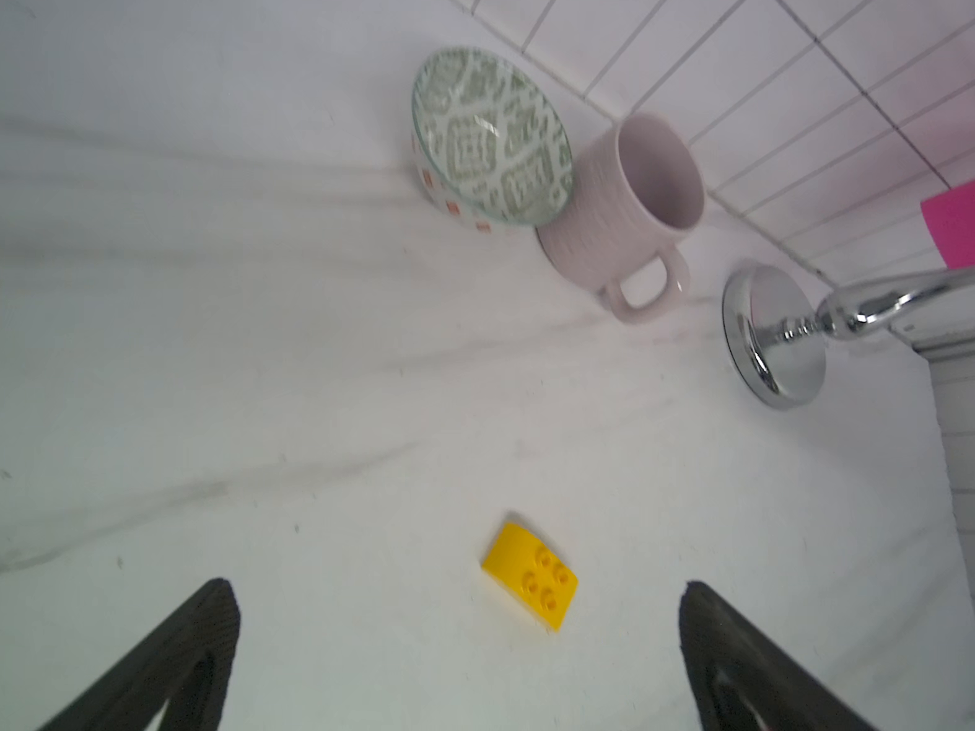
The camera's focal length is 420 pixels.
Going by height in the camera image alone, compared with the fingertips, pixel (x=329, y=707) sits lower.
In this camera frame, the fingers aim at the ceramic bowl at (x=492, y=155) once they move up.
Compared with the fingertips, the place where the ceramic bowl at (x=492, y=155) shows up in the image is higher.
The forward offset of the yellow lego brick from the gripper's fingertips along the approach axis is 11.3 centimetres.
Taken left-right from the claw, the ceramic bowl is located 2.3 centimetres right.
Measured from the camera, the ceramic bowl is 30.8 centimetres away.
